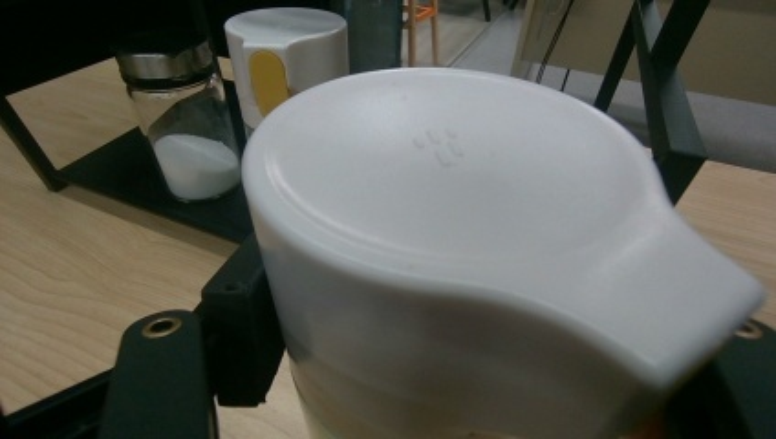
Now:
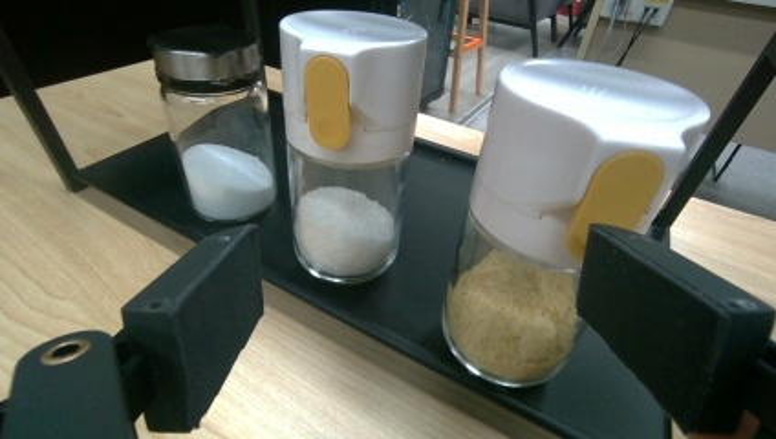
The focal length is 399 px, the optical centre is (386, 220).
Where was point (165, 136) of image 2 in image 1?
[135, 131]
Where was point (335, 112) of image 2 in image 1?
[277, 94]
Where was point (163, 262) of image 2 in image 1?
[150, 241]
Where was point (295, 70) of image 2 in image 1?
[241, 64]
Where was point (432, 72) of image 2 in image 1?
[388, 46]
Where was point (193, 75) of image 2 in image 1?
[155, 74]
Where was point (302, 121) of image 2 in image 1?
[253, 105]
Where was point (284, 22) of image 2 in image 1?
[228, 24]
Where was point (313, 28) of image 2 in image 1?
[252, 27]
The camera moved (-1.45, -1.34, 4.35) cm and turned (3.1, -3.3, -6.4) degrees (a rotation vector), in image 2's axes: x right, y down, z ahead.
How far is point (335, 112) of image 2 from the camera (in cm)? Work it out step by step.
In image 1: (277, 94)
Lens distortion: small
Corrected for the turn = (277, 94) rotated by (-3.1, 3.3, 6.4) degrees = (316, 109)
Shift in x = 316 - 335 = -19 px
Pixels from centre = 316 - 386 = -70 px
Depth = (focal length * move right - pixels from centre * move ahead) / shift = (399 * (-1.45) - (-70) * 4.35) / (-19) = (-578.55 - (-304.5)) / (-19) = -274.05 / (-19) = 14.4 cm
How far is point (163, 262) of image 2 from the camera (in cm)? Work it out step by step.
In image 1: (150, 241)
Lens distortion: small
Corrected for the turn = (150, 241) rotated by (-3.1, 3.3, 6.4) degrees = (177, 237)
Shift in y = 237 - 262 = -25 px
Pixels from centre = 237 - 220 = 17 px
Depth = (focal length * move down - pixels from centre * move ahead) / shift = (399 * (-1.34) - 17 * 4.35) / (-25) = (-534.66 - 73.95) / (-25) = -608.61 / (-25) = 24.3 cm
